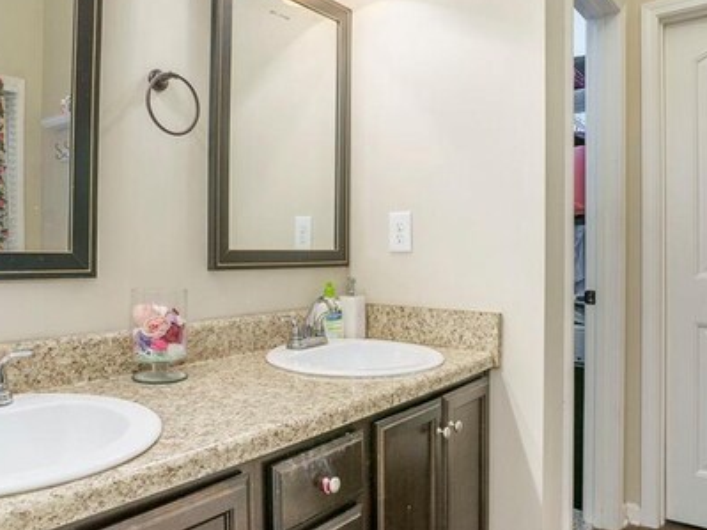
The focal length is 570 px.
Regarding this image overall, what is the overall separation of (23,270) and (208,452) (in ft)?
1.95

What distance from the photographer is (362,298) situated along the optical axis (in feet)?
5.89

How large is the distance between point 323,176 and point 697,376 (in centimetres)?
168

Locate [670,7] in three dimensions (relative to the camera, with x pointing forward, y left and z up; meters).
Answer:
(2.23, -1.25, 1.01)

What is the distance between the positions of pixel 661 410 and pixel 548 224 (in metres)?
1.25

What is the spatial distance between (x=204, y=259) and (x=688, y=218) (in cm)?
189

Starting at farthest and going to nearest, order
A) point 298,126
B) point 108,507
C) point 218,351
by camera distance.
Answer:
1. point 298,126
2. point 218,351
3. point 108,507

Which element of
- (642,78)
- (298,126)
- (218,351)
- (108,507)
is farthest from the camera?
(642,78)

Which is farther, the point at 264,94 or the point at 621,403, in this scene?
the point at 621,403

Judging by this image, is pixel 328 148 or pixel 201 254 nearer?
pixel 201 254

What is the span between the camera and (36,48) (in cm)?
114

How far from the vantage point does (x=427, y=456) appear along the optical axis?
1342 millimetres

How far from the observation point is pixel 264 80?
1635 mm

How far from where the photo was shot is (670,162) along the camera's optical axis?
2.30 m

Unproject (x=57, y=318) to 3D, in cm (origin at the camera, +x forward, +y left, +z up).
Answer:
(118, 62, -11)

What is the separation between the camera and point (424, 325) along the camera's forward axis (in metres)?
1.74

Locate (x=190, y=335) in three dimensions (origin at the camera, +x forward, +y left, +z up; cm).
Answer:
(140, 40, -17)

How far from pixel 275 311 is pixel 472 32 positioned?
993 mm

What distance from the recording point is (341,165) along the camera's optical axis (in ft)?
6.12

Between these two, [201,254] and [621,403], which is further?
[621,403]

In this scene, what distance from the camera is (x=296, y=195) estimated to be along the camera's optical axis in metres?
1.74

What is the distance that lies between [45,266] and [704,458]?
2.42 metres

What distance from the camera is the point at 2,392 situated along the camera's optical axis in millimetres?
1008
